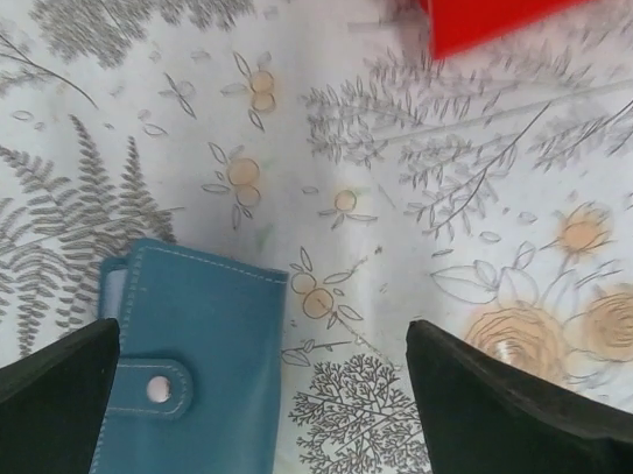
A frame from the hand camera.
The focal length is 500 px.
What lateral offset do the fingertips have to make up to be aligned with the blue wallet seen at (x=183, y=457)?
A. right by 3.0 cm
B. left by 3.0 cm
B
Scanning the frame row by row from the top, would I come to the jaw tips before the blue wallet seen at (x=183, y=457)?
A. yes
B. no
A
